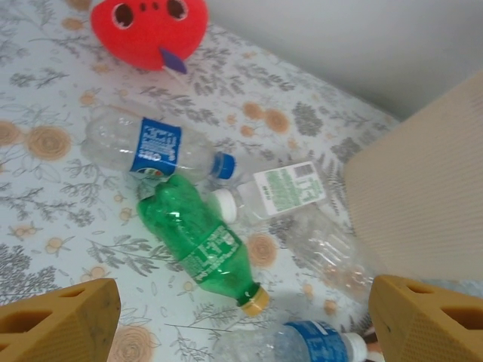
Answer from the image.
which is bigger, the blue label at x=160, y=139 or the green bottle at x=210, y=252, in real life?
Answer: The green bottle
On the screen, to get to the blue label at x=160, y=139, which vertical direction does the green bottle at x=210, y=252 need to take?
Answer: Up
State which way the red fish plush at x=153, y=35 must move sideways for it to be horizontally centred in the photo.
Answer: Right
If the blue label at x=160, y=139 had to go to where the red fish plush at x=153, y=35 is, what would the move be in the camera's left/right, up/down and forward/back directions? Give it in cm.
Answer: Left by 1.4 cm, up by 11.4 cm and forward by 2.2 cm
